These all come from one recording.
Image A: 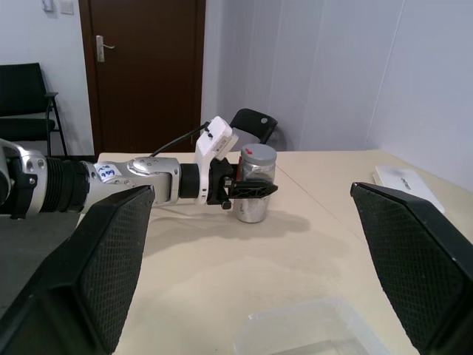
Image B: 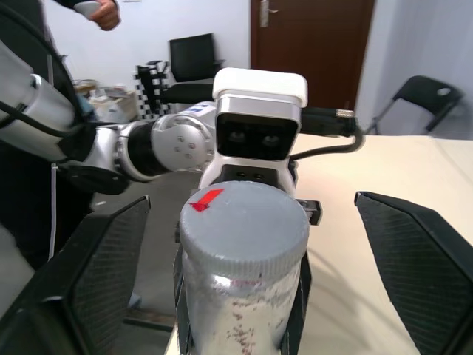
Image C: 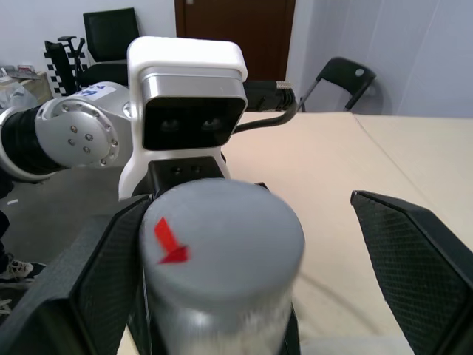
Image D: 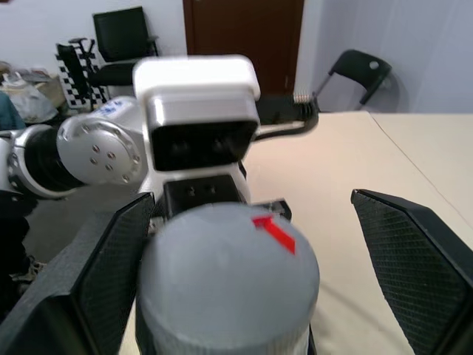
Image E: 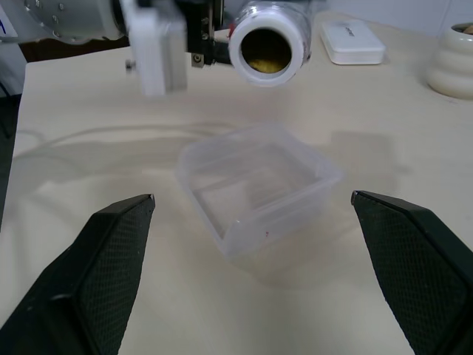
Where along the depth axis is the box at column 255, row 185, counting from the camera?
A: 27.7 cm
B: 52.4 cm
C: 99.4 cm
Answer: A
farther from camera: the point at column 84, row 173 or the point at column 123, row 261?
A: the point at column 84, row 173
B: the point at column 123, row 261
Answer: A
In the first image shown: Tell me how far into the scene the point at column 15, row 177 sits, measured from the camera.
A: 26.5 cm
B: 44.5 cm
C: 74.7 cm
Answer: A
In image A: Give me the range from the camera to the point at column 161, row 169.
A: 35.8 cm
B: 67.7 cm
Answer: A
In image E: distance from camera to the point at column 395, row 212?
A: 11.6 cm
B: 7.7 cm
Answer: B
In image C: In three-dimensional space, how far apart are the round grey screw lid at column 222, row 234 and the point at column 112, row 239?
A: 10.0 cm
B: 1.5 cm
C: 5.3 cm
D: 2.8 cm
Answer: D
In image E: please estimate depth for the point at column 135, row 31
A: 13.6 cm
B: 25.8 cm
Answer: A
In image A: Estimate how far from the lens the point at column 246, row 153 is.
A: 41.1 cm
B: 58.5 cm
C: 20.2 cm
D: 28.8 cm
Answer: A
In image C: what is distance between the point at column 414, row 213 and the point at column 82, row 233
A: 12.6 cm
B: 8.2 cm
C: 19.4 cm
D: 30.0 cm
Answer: B
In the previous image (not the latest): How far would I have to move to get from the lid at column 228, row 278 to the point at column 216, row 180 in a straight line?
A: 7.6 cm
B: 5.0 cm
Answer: A
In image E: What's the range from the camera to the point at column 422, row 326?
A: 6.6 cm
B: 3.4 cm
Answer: A
